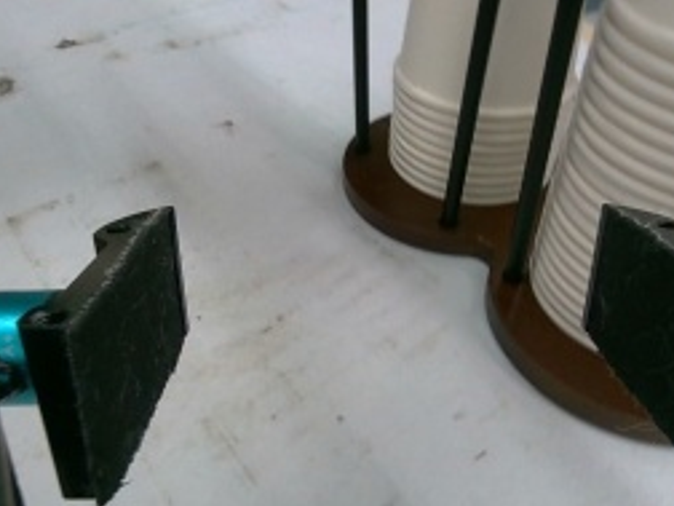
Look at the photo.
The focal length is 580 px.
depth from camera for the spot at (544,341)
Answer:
190 millimeters
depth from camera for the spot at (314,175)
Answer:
283 millimeters
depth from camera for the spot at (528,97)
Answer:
216 millimeters
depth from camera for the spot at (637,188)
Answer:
149 millimeters
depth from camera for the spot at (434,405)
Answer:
185 millimeters
